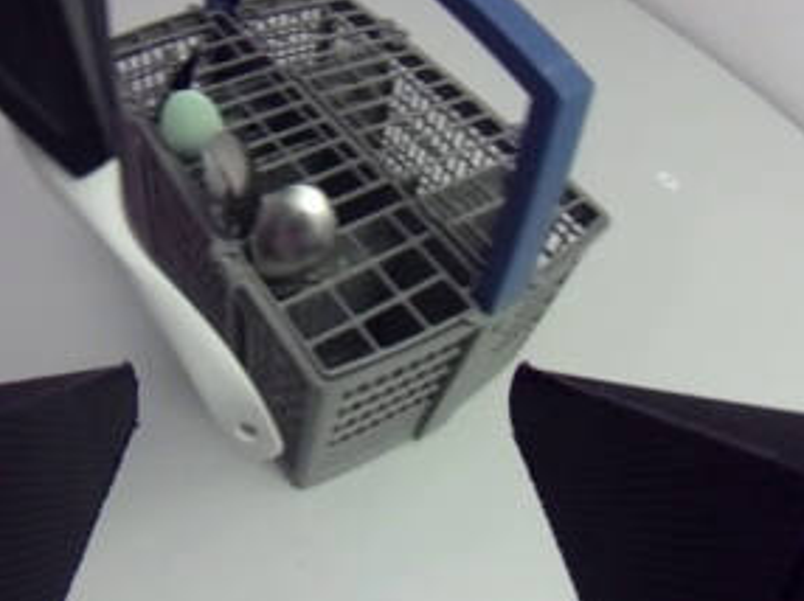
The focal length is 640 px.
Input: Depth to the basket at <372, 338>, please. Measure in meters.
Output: Around 0.22 m
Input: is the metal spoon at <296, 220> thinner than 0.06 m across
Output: Yes
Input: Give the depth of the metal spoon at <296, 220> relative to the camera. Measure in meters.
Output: Around 0.21 m
